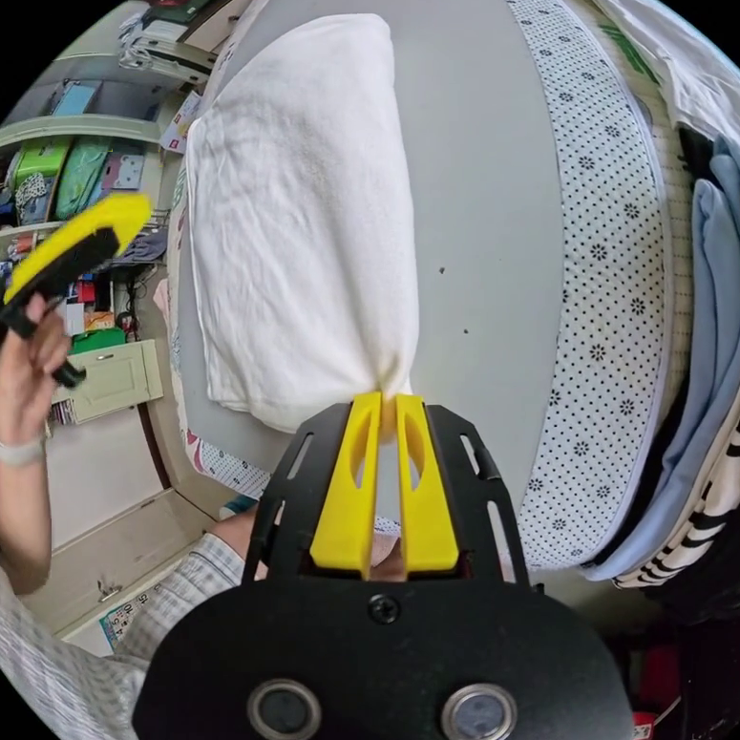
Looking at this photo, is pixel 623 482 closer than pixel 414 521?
No

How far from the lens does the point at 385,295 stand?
0.14 m

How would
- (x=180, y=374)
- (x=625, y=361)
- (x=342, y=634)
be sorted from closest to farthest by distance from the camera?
(x=342, y=634) → (x=625, y=361) → (x=180, y=374)

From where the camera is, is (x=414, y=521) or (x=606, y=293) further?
(x=606, y=293)

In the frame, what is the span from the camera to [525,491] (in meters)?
0.14

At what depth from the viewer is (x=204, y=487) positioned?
144.8 cm

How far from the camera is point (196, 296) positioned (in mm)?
262

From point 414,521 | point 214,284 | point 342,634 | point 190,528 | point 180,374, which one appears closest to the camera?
point 342,634

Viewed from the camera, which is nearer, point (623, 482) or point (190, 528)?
point (623, 482)

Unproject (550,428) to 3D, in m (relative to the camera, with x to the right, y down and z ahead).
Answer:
(0.105, 0.031, 0.132)

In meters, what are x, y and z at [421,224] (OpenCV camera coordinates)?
(0.030, -0.088, 0.150)

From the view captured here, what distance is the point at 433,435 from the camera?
0.09 meters

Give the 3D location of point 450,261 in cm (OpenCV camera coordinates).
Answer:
(4.5, -6.3, 14.6)

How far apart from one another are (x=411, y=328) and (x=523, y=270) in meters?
0.07

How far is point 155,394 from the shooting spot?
54.32 inches

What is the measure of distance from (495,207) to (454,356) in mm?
91

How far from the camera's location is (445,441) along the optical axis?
0.09 m

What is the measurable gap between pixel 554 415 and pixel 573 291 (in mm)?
71

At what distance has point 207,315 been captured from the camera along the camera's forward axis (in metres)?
0.24

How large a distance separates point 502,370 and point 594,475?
0.09 meters

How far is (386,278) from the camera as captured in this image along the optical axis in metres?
0.14

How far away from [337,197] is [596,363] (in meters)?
0.18
